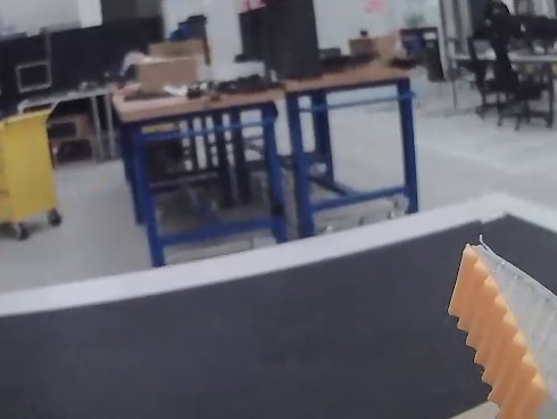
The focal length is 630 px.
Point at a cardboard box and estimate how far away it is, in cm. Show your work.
Pixel: (156, 72)
Endpoints: (139, 75), (198, 73)
Apparent span = √((198 − 139)² + (75 − 73)²) = 59 px
Physical span ≈ 36.2 cm
Depth = focal length × physical span / apparent span = 630 × 36.2 / 59 = 386.5 cm
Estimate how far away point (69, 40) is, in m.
8.009
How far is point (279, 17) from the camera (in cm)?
303.4
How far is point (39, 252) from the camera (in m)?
4.176
